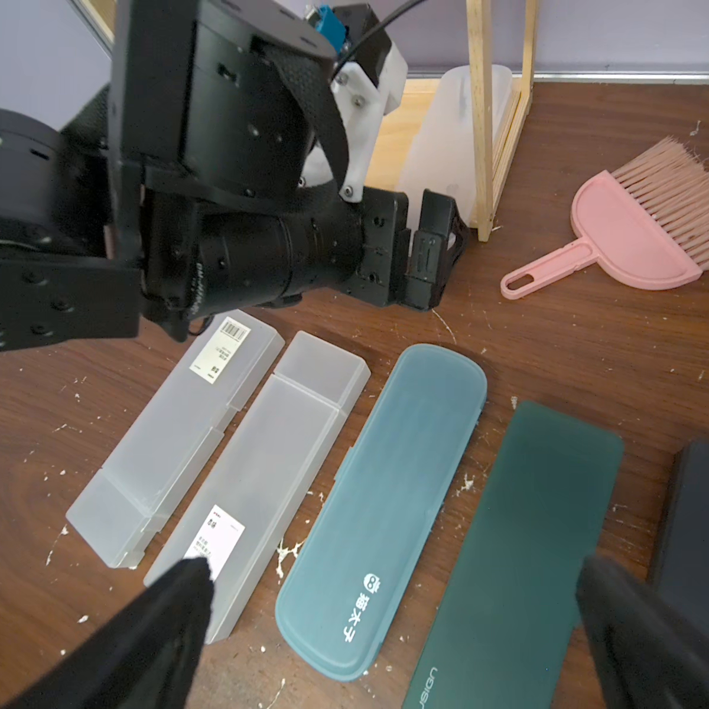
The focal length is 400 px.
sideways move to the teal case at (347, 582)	Left: 2 cm
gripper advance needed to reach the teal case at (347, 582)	11 cm
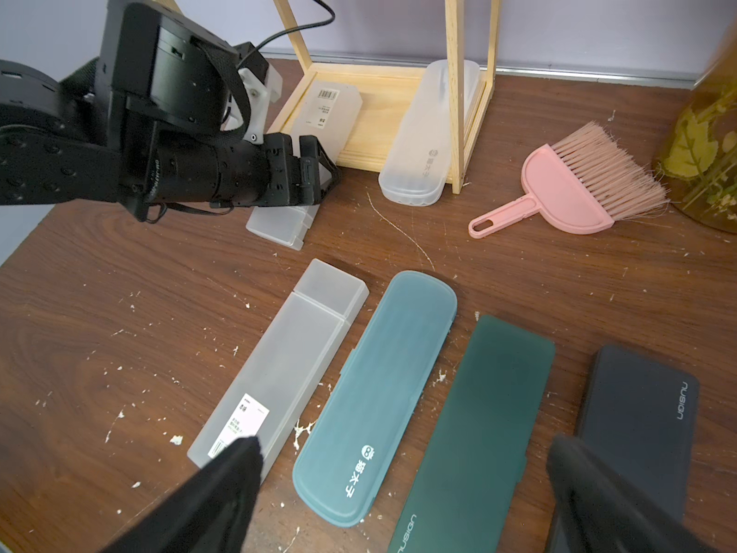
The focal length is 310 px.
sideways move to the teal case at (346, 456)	Left: 4 cm
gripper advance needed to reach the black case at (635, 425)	10 cm
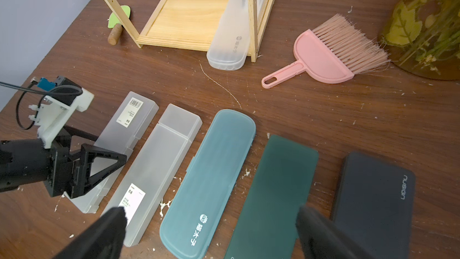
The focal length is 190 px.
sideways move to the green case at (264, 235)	Right: 8 cm
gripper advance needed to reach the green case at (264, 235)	8 cm
